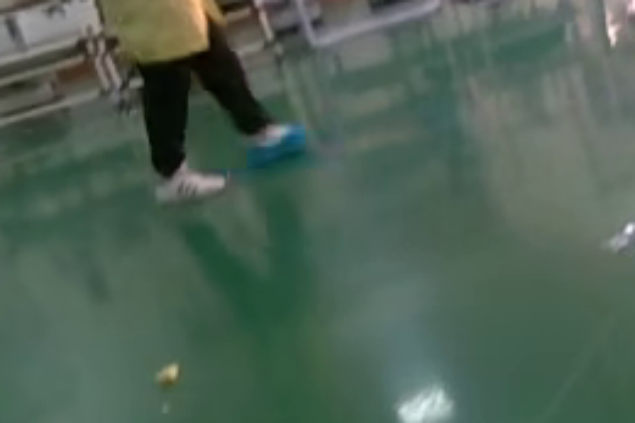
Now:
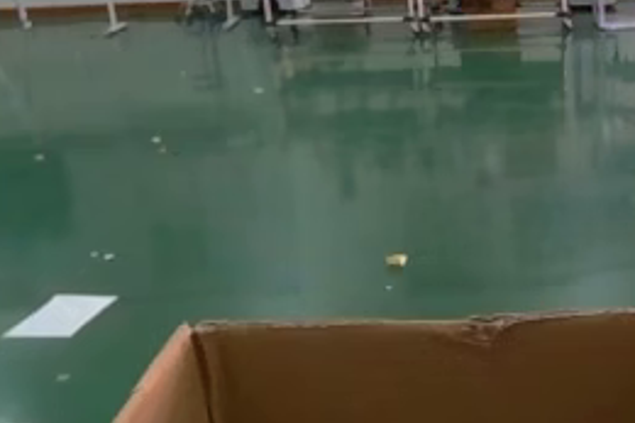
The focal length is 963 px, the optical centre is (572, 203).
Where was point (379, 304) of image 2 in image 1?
out of view
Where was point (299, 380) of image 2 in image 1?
out of view
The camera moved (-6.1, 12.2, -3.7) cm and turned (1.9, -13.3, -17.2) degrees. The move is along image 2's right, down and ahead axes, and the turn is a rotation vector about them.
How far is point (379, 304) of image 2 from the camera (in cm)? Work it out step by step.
In image 1: out of view, so can't triangulate
Depth by eye ≈ 269.2 cm
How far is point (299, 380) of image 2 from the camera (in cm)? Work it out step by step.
In image 1: out of view, so can't triangulate
Depth by eye ≈ 41.8 cm
